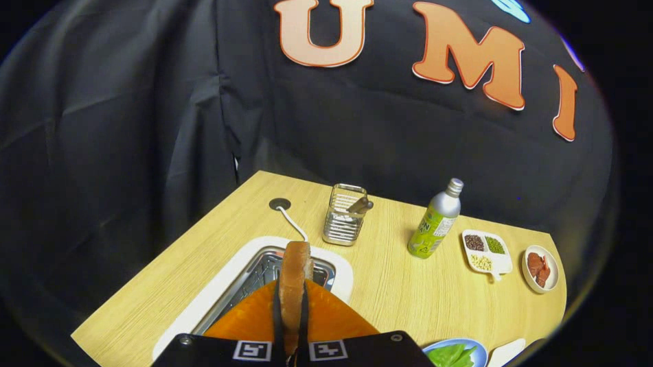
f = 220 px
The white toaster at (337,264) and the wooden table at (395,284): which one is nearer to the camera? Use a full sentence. Out of the white toaster at (337,264) and the wooden table at (395,284), closest to the camera is the white toaster.
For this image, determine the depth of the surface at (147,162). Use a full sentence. The scene depth at the surface at (147,162) is 54.4cm.
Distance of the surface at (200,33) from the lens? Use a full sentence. The surface at (200,33) is at a depth of 54.9cm.
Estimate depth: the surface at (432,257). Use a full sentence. In camera coordinates, the surface at (432,257) has a depth of 44.4cm.
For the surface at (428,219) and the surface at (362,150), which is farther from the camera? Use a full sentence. Of the surface at (428,219) and the surface at (362,150), the one sitting further away is the surface at (362,150).
